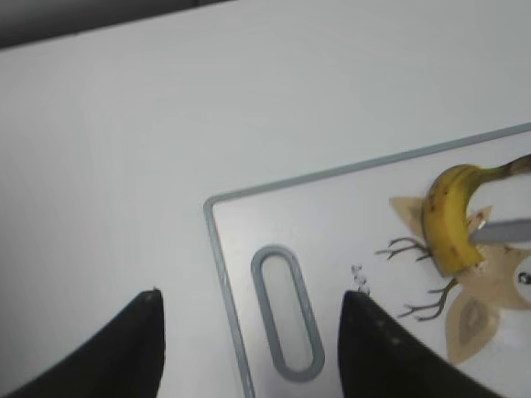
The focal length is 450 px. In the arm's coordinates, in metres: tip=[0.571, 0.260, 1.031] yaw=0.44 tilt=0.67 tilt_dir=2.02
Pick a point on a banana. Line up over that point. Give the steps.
Banana: pixel (451, 215)
Going straight down, the gripper lands at: (247, 343)
Error right in the picture ~ 0.157 m
Error up in the picture ~ 0.095 m
Picture right, in the arm's axes = (cos(yaw), sin(yaw)) = (cos(0.44), sin(0.44)) = (0.905, 0.426)
Picture up, in the arm's axes = (-sin(yaw), cos(yaw)) = (-0.426, 0.905)
Move = error right * picture right + error up * picture up = 0.157 * (0.905, 0.426) + 0.095 * (-0.426, 0.905) = (0.102, 0.153) m
Goal = tip + move = (0.571, 0.260) + (0.102, 0.153) = (0.673, 0.413) m
Distance to move = sqrt(0.102**2 + 0.153**2) = 0.184 m
Lined up to begin with (within 0.02 m)? 0.184 >= 0.02, so no
